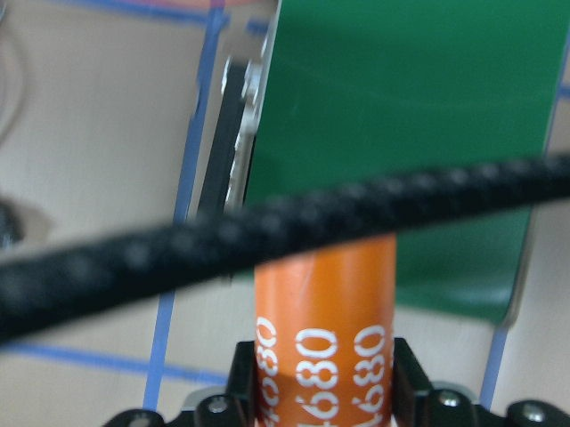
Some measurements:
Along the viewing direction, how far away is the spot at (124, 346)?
29.6 cm.
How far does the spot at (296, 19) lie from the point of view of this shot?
21.1 cm.
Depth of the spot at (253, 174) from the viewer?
21.7 cm.
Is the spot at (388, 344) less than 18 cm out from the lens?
Yes.
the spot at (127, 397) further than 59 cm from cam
No.
